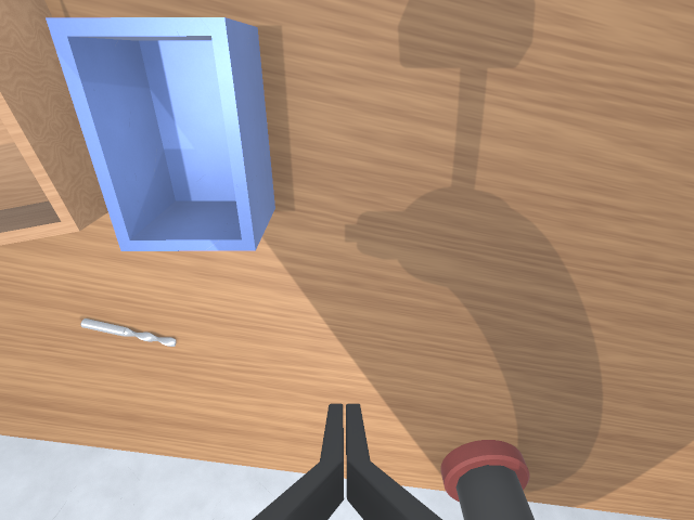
Estimate the distance from the camera to the bin at [172, 128]. In cm, please. A rough figure will do. Tell me briefly. Answer: I'd say 24 cm.
Say the depth of point [676, 410]. In cm, please. A rough figure will do. Tell me briefly. Answer: The camera is 38 cm from point [676, 410].
Would point [587, 190] be farther from the viewpoint than point [633, 417]? Answer: no
Point [547, 473]: how much farther than point [484, 320]? In cm, please. A rough figure will do. Tell me briefly. Answer: 10 cm, approximately.
Camera-to-point [531, 229] range? In cm, please. A rough figure will do. Tell me briefly. Answer: Close to 28 cm.
How far is point [531, 229] located from the bin at [172, 128]? In cm, please. A rough figure will do. Tell me briefly. Answer: Somewhere around 26 cm.
what depth is point [690, 224] at
In cm, please. A rough figure will do. Tell me briefly. Answer: Roughly 28 cm.
